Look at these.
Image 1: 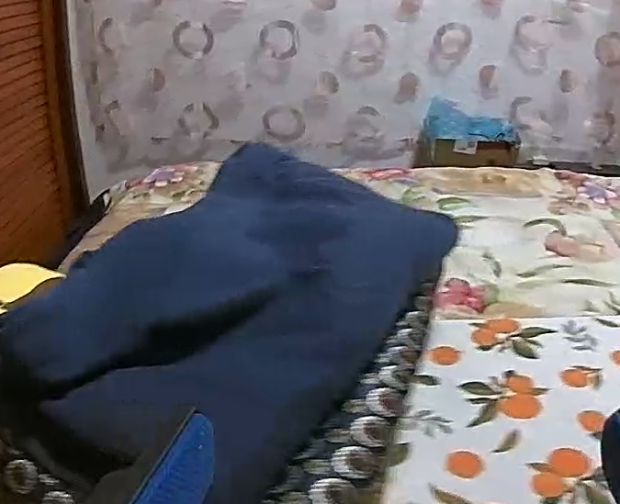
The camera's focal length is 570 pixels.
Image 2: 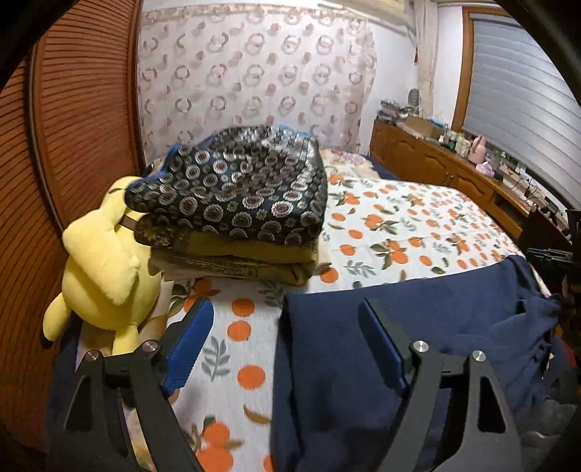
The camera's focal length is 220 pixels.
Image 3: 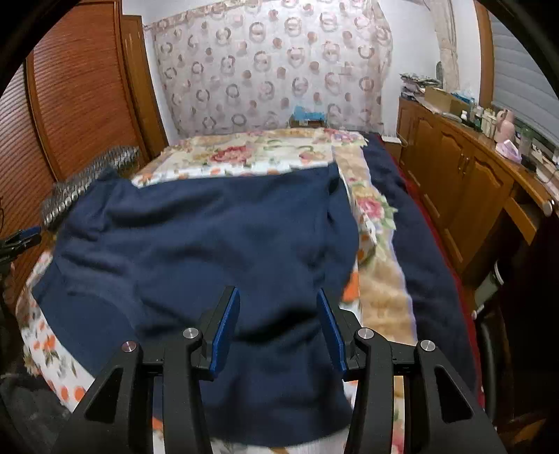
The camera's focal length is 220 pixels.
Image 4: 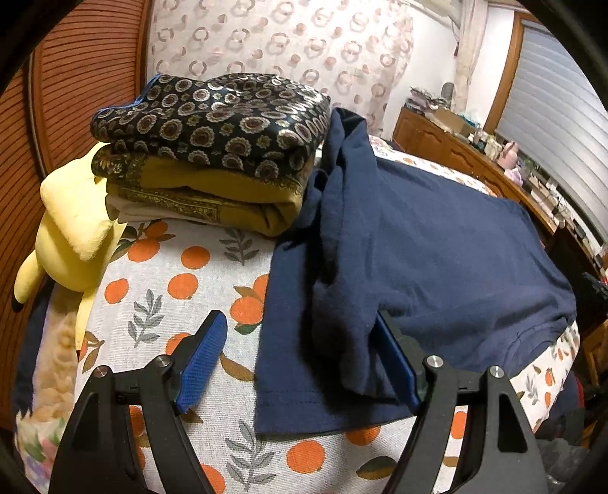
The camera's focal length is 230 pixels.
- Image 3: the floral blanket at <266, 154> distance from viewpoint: 107.4 cm
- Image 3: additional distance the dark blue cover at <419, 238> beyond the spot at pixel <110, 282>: 32.8 cm
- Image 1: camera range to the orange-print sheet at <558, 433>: 29.2 cm
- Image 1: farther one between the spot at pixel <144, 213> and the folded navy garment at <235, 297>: the spot at pixel <144, 213>
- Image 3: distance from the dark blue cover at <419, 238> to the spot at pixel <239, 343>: 59.2 cm
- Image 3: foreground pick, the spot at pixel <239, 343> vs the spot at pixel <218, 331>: the spot at pixel <218, 331>
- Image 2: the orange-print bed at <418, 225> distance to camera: 32.1 cm
